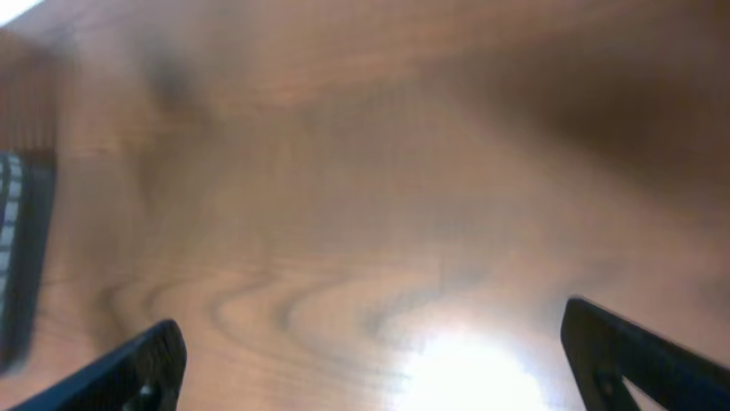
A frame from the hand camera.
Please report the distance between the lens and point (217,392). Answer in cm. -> I'd say 38.3 centimeters.
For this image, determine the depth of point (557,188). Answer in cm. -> 26.5 centimeters or so.
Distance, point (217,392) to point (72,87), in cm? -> I'd say 55.2 centimeters.
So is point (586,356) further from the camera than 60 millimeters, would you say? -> Yes.
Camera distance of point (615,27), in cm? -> 26.3 centimeters.
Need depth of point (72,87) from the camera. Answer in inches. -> 23.7 inches.
